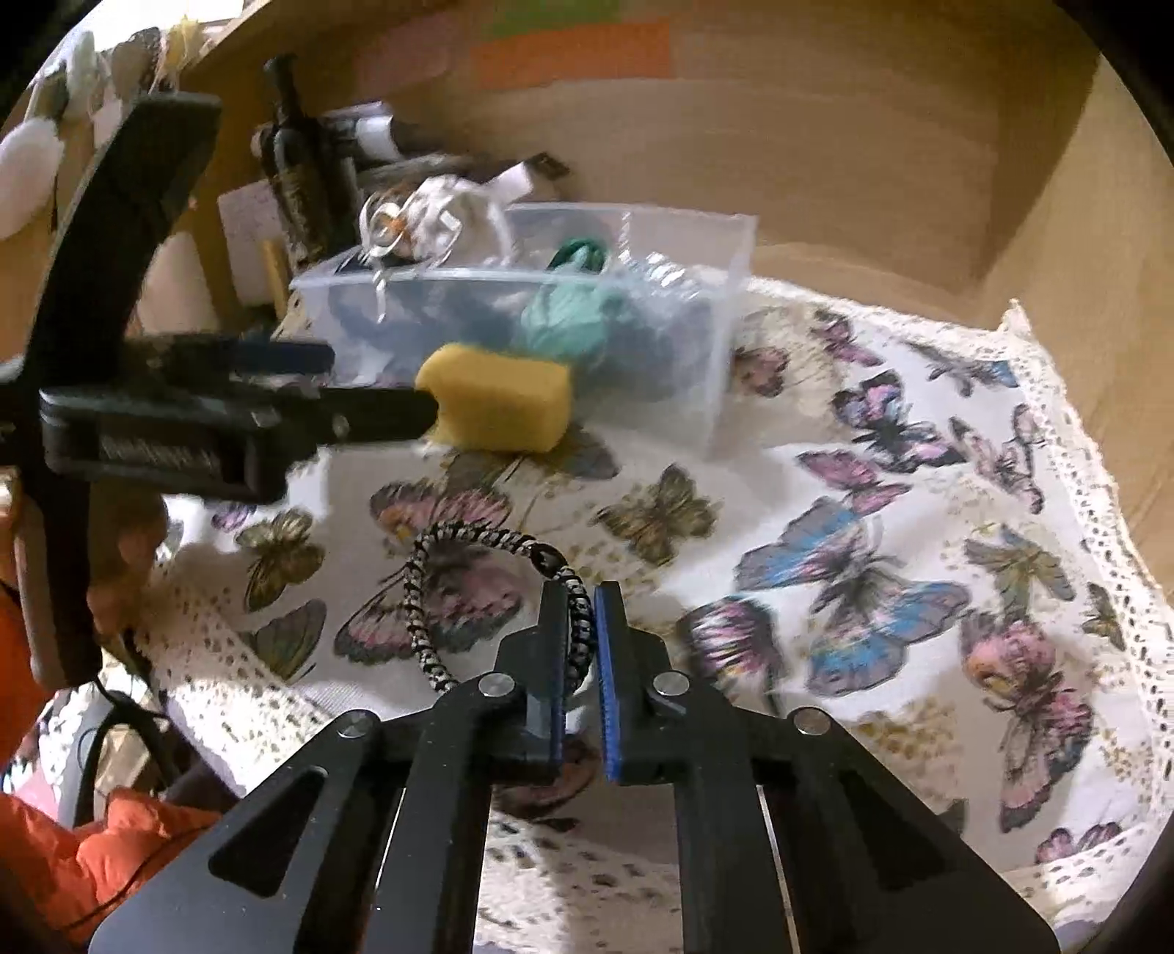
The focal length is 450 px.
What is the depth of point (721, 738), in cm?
6.2
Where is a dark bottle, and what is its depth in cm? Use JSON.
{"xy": [291, 157], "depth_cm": 26.0}
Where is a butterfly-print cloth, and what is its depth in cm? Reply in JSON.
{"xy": [915, 558], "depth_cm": 13.2}
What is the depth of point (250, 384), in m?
0.094
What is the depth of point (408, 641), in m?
0.130
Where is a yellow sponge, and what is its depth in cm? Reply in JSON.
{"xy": [499, 402], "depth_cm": 17.4}
